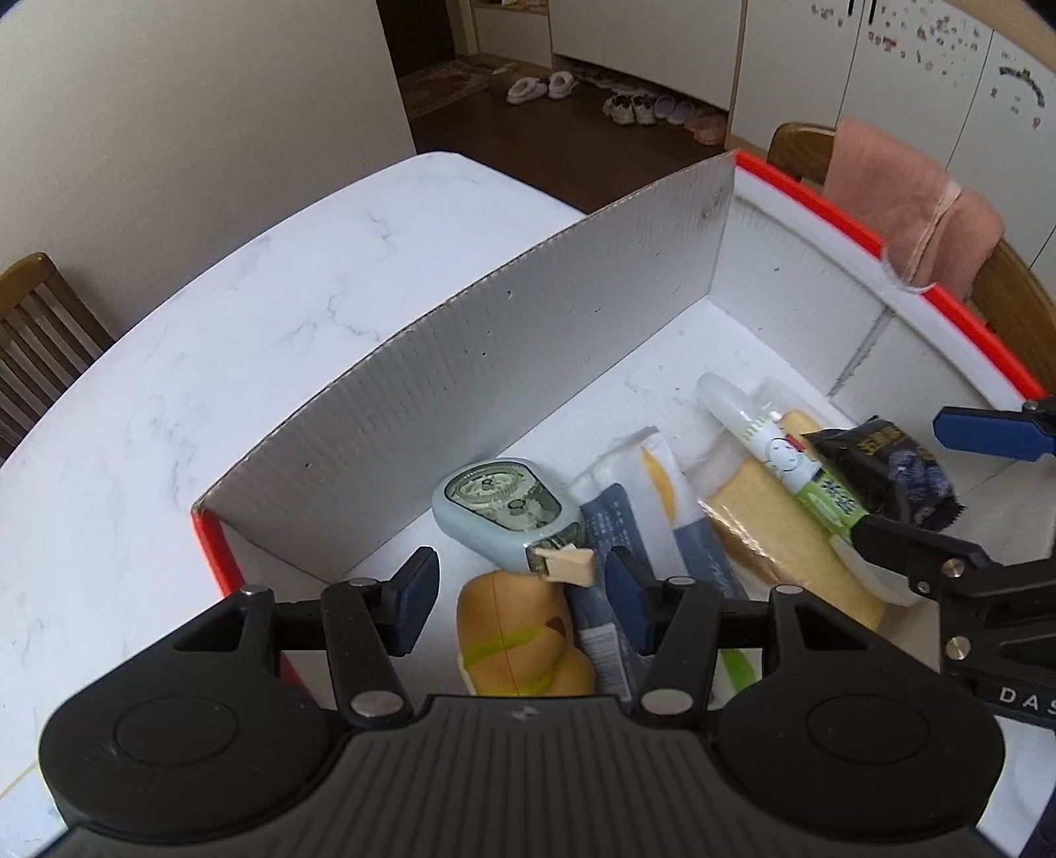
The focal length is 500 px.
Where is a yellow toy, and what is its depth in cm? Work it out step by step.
Pixel: (511, 618)
Edge pixels: (457, 633), (573, 633)
Span in the image = 573 − 457 = 116 px
True span ≈ 4.3 cm
Depth = focal length × true span / span in the image = 500 × 4.3 / 116 = 18.5 cm
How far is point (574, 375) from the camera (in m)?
0.247
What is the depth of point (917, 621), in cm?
15.6
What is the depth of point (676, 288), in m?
0.258
